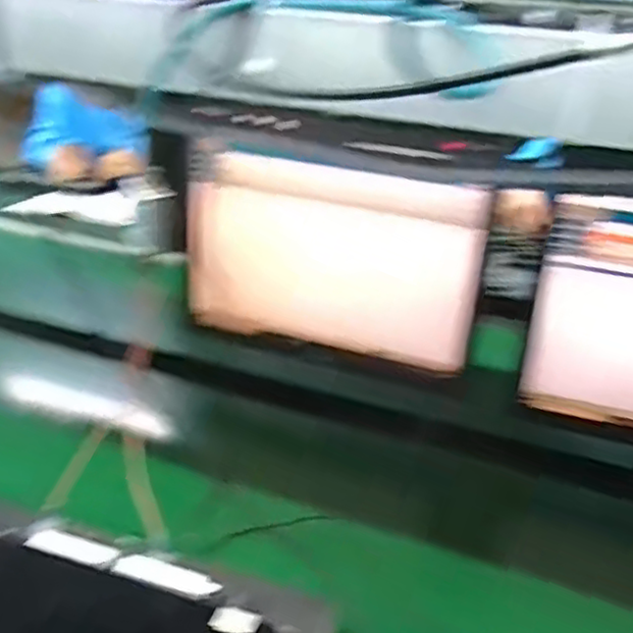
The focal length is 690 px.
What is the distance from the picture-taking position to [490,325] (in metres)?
0.781

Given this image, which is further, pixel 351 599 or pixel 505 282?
pixel 351 599

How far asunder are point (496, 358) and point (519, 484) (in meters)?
0.146

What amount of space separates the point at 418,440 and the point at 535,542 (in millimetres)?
170

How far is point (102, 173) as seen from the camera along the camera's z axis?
168.4 cm

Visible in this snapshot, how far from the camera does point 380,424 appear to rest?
2.751ft

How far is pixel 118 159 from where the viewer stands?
1.670 m

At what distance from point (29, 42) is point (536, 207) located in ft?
1.492

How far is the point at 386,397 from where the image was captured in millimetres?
826

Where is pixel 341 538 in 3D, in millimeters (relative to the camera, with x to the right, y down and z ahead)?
(32, 275, 864)

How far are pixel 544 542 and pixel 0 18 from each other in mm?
710

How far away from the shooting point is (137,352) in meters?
1.346

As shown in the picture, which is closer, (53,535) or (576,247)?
(53,535)

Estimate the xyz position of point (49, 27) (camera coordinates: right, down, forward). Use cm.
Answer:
(-16.2, -17.6, 42.2)

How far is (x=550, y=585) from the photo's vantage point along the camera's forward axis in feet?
2.493

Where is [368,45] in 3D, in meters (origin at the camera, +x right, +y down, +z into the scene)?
(0.028, -0.144, 0.365)

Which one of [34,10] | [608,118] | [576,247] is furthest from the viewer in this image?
[576,247]

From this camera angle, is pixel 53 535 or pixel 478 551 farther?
pixel 478 551

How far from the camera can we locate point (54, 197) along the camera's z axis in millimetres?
1638

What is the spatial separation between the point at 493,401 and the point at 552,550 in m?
0.174

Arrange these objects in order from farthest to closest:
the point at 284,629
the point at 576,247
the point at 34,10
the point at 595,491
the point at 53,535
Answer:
the point at 595,491
the point at 576,247
the point at 53,535
the point at 284,629
the point at 34,10

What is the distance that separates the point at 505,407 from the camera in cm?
78.3

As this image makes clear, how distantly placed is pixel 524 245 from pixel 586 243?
58mm
